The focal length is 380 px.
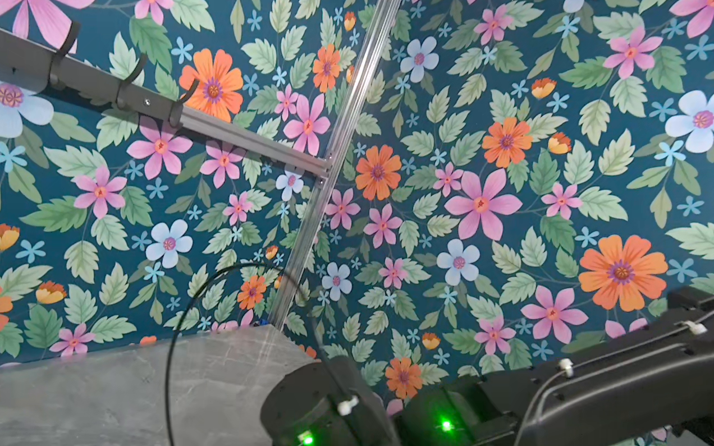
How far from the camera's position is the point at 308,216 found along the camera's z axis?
96.5 cm

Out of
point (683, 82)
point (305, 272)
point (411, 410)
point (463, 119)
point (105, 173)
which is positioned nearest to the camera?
point (411, 410)

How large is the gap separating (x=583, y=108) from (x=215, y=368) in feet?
2.622

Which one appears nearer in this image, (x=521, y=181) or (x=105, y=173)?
(x=105, y=173)

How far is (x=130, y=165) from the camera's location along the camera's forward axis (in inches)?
23.12

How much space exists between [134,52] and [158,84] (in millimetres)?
50

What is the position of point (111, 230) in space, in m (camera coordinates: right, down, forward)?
(-0.394, 0.013, 0.594)

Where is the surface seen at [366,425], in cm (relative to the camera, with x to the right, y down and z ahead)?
(0.6, 12.3, 23.2)

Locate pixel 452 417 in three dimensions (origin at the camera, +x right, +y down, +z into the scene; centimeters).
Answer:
(6.6, 12.7, 25.2)

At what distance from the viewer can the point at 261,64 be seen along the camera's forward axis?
71.1cm

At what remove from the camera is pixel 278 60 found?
0.736 m

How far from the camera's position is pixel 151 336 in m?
0.705

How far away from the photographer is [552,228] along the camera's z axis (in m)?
0.704

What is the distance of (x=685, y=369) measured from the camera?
24.3 cm

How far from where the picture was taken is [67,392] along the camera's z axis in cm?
50.0

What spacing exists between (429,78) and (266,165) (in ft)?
1.287

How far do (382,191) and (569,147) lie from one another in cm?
37.7

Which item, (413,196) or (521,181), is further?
(413,196)

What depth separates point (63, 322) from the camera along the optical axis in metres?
0.570

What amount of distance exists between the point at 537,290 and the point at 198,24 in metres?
0.710

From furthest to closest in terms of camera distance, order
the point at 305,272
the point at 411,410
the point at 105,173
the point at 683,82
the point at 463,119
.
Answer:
1. the point at 305,272
2. the point at 463,119
3. the point at 683,82
4. the point at 105,173
5. the point at 411,410

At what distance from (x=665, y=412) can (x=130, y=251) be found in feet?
2.321

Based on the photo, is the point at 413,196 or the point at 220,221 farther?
the point at 413,196
